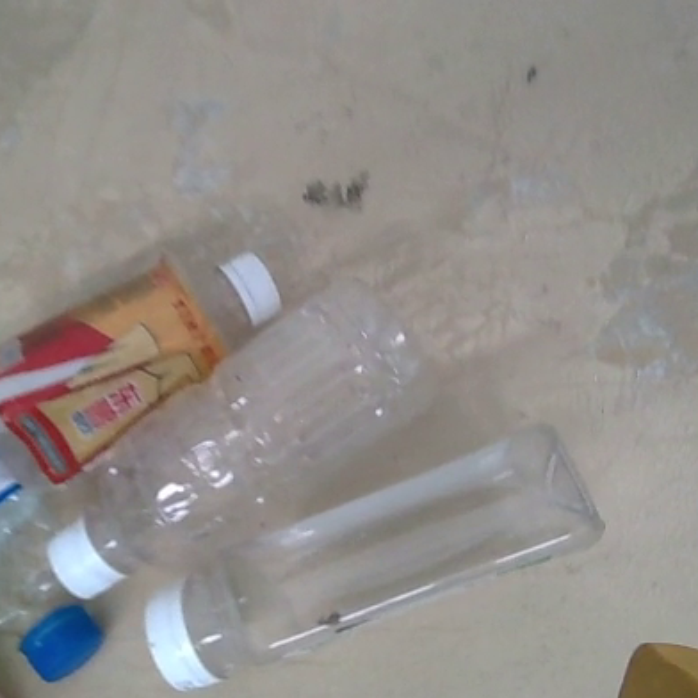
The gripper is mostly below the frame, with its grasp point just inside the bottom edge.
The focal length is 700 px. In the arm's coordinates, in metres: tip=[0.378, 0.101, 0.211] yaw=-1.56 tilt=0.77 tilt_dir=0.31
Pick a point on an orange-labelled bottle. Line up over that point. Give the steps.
Orange-labelled bottle: pixel (118, 365)
Where the gripper would land: (412, 633)
Gap right in the image ≈ -0.102 m
Gap up in the image ≈ 0.101 m
Image right, in the arm's axes = (cos(yaw), sin(yaw)) = (cos(-1.56), sin(-1.56)) = (0.011, -1.000)
Image up, in the arm's axes = (-sin(yaw), cos(yaw)) = (1.000, 0.011)
Move = gap right × image right + gap up × image up = -0.102 × (0.011, -1.000) + 0.101 × (1.000, 0.011) = (0.100, 0.103) m
New position = tip + move = (0.378, 0.101) + (0.100, 0.103) = (0.478, 0.204) m
Distance to move = √(0.100² + 0.103²) = 0.144 m
Lined up to begin with (within 0.02 m)? 0.144 ≥ 0.02, so no
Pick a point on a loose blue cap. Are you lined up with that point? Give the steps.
Loose blue cap: pixel (59, 643)
Where the gripper would land: (412, 633)
Gap right in the image ≈ -0.140 m
Gap up in the image ≈ -0.004 m
Image right, in the arm's axes = (cos(yaw), sin(yaw)) = (cos(-1.56), sin(-1.56)) = (0.011, -1.000)
Image up, in the arm's axes = (-sin(yaw), cos(yaw)) = (1.000, 0.011)
Move = gap right × image right + gap up × image up = -0.140 × (0.011, -1.000) + (-0.004) × (1.000, 0.011) = (-0.006, 0.140) m
New position = tip + move = (0.378, 0.101) + (-0.006, 0.140) = (0.372, 0.241) m
Distance to move = √((-0.006)² + 0.140²) = 0.140 m
Lined up (within 0.02 m)? 0.140 ≥ 0.02, so no
